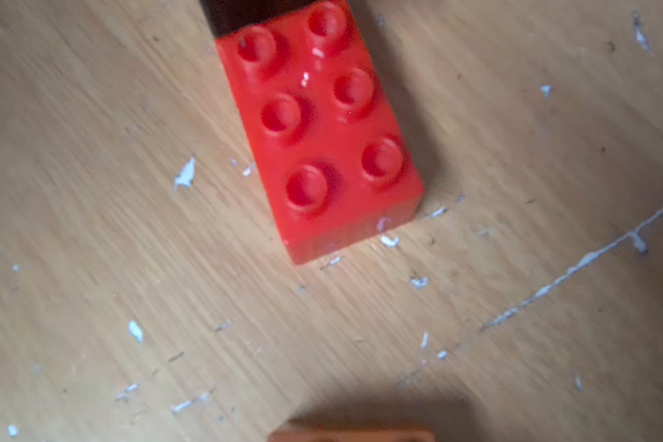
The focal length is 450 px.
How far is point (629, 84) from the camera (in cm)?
11.9
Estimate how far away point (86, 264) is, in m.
0.110
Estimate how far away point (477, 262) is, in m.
0.110
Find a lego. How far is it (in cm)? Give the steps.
Pixel: (339, 174)
Edge pixels: (253, 154), (387, 100)
Size in the image = √((387 − 253)² + (154 − 100)²) = 144 px
Actual size ≈ 3.1 cm
Depth = focal length × actual size / size in the image = 450 × 3.1 / 144 = 9.7 cm
